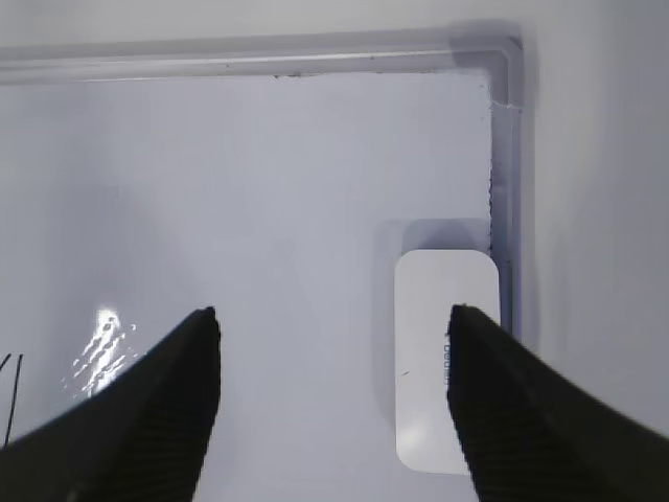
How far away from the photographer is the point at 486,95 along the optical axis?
341 mm

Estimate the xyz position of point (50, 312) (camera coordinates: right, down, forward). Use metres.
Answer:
(-0.211, 0.059, 0.381)

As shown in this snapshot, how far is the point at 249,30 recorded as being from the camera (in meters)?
0.37

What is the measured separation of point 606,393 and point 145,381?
324 mm

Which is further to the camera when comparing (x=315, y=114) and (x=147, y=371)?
(x=315, y=114)

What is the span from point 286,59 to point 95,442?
32.9 cm

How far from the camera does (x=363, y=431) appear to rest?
0.34 meters

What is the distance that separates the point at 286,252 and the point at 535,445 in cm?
28.9

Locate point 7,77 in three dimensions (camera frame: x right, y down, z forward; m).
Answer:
(-0.250, -0.117, 0.392)

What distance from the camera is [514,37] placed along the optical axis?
1.117 feet

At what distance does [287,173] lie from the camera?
0.36m

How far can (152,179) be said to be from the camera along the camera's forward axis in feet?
1.22

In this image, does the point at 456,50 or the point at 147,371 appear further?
the point at 456,50

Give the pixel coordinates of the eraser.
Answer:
[446, 357]

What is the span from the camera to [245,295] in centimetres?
36.0

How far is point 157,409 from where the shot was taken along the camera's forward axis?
0.08 m

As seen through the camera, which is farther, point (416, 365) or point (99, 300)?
point (99, 300)

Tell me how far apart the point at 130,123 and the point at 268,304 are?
167mm
